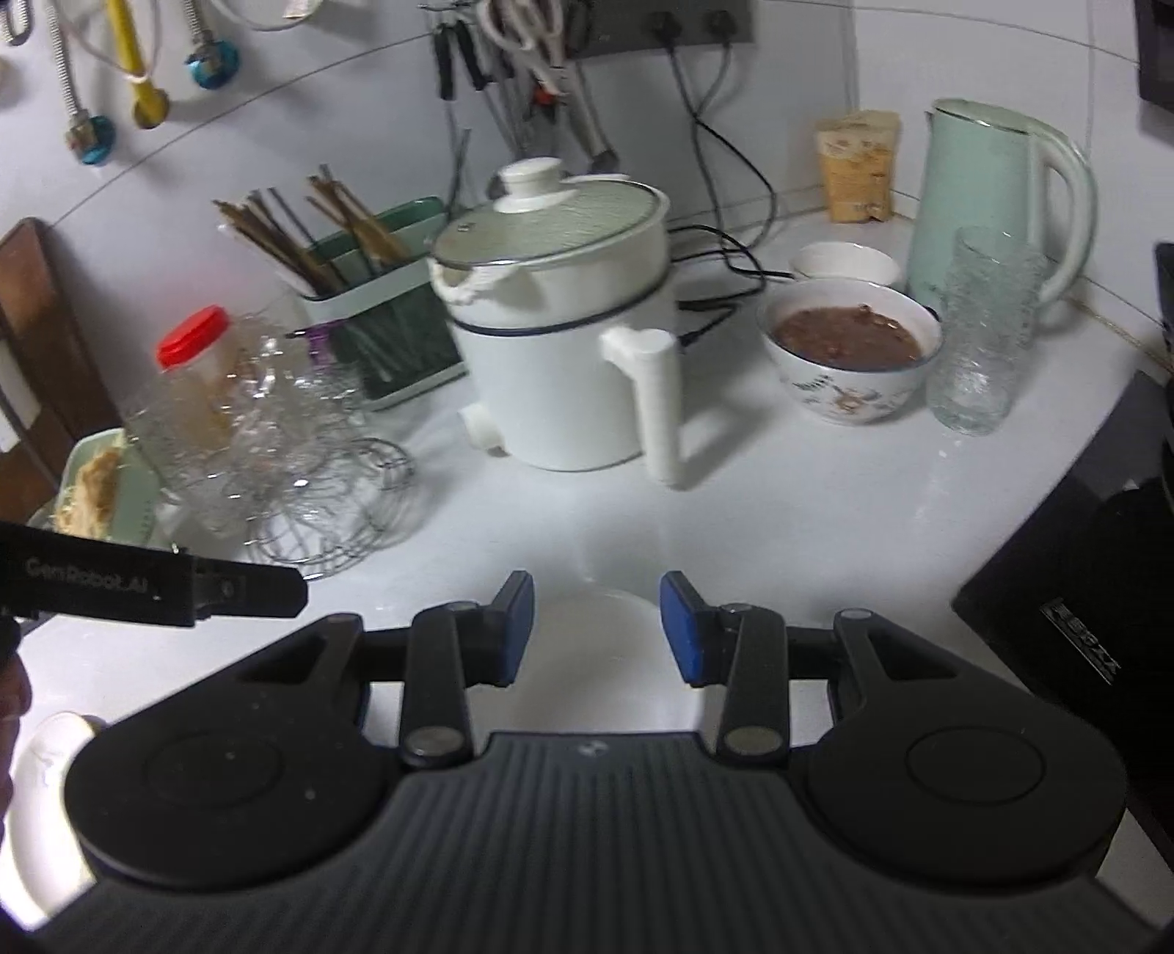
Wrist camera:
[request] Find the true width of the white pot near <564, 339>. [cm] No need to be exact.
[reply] 15cm
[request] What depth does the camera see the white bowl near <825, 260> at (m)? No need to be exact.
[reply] 0.51m
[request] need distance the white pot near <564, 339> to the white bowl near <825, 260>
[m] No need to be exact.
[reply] 0.34m
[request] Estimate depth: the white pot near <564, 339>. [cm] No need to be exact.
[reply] 33cm
